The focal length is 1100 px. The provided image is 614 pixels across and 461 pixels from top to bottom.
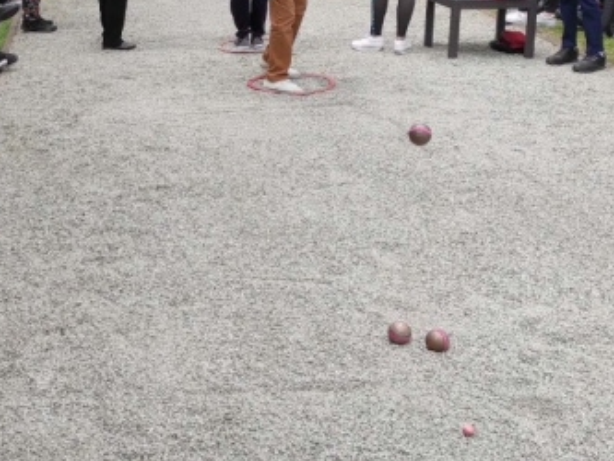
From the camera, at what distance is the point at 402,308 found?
4.96m

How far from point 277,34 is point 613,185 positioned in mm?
3060

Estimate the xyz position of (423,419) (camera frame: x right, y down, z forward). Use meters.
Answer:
(0.40, 0.67, 4.06)

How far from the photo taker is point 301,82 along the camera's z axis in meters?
9.10

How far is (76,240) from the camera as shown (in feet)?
18.6

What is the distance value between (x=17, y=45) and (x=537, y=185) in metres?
6.26

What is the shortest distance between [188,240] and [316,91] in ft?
11.1

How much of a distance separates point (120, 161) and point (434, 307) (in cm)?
280

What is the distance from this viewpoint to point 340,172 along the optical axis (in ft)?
22.5

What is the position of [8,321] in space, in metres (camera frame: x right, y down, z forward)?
(-1.30, 0.40, 4.71)

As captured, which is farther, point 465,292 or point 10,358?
point 465,292

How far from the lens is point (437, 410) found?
162 inches

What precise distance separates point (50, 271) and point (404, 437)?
210 cm

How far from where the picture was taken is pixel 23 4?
11647 mm

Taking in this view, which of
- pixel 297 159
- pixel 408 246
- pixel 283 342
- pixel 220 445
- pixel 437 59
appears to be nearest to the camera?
pixel 220 445

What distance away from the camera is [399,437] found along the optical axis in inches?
155

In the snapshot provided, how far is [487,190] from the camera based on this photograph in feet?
21.5

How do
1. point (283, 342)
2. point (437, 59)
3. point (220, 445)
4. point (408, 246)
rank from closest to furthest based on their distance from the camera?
point (220, 445) → point (283, 342) → point (408, 246) → point (437, 59)

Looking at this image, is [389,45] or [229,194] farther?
[389,45]

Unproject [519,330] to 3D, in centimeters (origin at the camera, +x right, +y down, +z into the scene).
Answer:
(87, 41, 479)

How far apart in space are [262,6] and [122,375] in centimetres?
686

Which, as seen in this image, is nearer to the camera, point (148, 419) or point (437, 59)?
point (148, 419)

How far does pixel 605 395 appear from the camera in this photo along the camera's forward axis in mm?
4275
